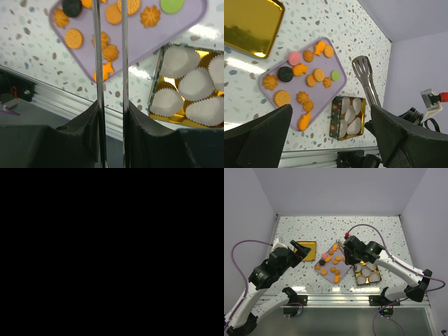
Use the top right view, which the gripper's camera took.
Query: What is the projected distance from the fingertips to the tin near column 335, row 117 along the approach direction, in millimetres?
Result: 180
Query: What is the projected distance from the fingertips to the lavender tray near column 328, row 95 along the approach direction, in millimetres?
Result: 248
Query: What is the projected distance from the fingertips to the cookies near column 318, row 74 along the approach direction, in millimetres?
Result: 268
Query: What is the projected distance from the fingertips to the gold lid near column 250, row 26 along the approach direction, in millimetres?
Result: 257
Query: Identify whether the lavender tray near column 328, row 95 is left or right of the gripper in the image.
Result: left
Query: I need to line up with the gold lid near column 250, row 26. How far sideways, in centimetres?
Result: left by 21.1
